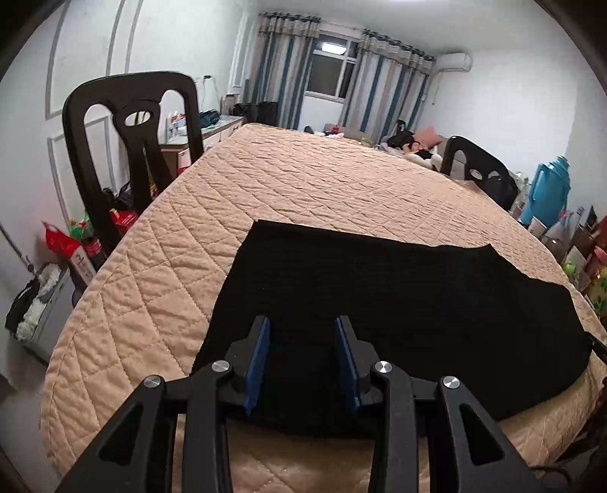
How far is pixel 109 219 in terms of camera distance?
0.330 metres

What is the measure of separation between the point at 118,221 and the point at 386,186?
4.402 ft

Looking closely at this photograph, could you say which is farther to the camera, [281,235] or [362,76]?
[362,76]

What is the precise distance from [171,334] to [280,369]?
6.6 cm

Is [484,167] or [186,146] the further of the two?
[186,146]

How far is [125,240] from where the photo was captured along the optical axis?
0.503 ft

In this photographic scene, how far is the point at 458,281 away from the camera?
19.0 cm

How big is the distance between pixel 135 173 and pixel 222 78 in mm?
3045

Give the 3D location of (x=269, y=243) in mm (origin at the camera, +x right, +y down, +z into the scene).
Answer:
(-24, -14, 189)

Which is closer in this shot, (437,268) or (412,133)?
(437,268)

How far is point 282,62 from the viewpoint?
305.5 centimetres

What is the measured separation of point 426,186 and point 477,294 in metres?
0.375

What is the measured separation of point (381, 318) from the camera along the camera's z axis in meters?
0.147

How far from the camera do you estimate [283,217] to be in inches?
9.06

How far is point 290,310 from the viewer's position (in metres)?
0.144

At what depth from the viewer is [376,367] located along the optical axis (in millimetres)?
75

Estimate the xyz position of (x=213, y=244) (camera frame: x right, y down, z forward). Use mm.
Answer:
(-70, -13, 180)

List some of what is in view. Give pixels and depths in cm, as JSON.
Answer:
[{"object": "quilt", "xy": [323, 182], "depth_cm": 32.2}, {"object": "pants", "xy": [398, 303], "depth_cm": 15.8}]
